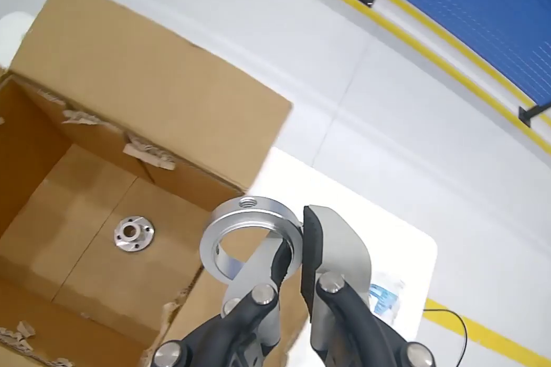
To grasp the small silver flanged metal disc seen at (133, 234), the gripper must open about 0.056 metres.
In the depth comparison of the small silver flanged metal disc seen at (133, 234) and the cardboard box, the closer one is the cardboard box.
